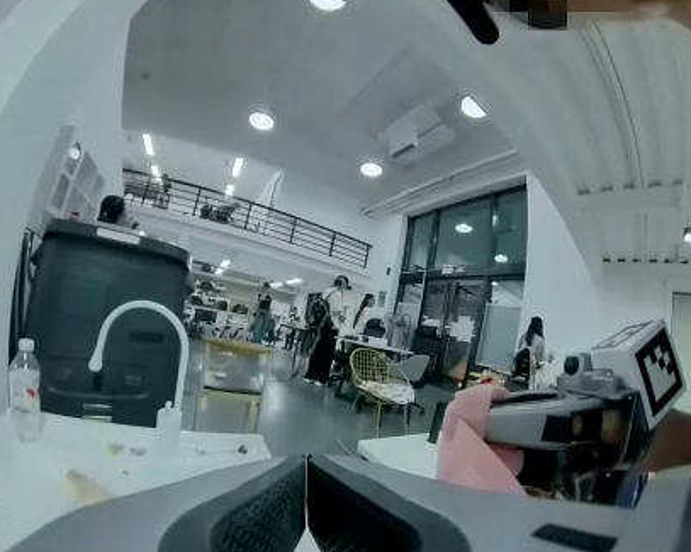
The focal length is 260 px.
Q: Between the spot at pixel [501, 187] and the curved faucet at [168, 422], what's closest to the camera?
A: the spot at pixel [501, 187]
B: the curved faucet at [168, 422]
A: B
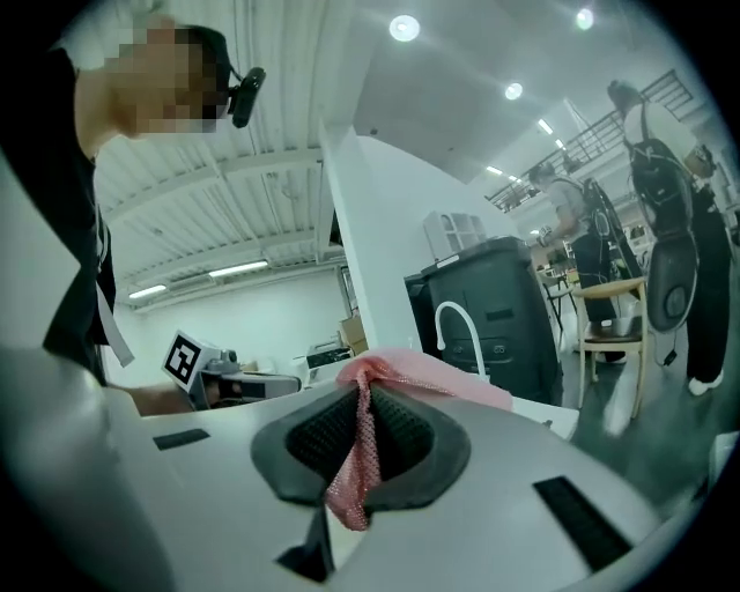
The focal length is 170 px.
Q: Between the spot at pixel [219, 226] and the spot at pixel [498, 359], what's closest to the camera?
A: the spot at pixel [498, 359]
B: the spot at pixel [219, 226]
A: A
